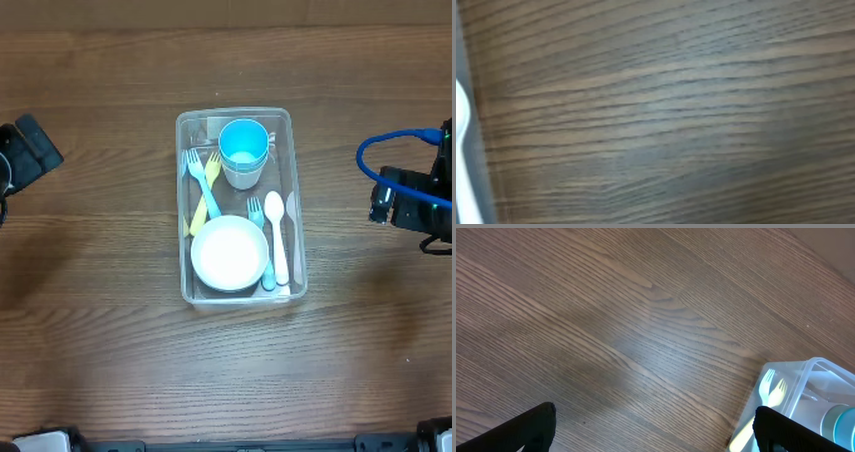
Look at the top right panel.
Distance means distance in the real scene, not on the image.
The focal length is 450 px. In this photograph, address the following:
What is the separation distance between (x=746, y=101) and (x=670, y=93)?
49 mm

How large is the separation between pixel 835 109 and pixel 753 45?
0.064 meters

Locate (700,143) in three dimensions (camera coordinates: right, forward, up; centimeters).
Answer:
(2.9, 29.1, -2.0)

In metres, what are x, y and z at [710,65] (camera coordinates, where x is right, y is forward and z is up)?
(0.035, 0.292, 0.030)

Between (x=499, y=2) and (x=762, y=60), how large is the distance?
18.6cm

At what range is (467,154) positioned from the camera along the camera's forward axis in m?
0.311

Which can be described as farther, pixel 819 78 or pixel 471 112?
pixel 471 112

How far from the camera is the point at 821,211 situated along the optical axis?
0.919 feet

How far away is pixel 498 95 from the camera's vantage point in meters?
0.312

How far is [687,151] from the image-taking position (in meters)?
0.292

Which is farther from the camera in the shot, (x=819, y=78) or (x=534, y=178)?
(x=534, y=178)

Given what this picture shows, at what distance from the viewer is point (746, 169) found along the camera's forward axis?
0.941 ft

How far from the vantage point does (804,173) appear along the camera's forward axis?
0.282 meters

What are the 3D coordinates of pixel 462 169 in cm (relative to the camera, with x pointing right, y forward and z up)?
(-13.3, 30.3, -4.0)

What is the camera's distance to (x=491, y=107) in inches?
12.31

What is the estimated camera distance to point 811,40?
0.284m

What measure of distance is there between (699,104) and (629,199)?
0.256 feet

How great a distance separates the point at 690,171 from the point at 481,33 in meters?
0.176

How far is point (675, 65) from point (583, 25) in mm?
69

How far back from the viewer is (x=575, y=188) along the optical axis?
302 mm
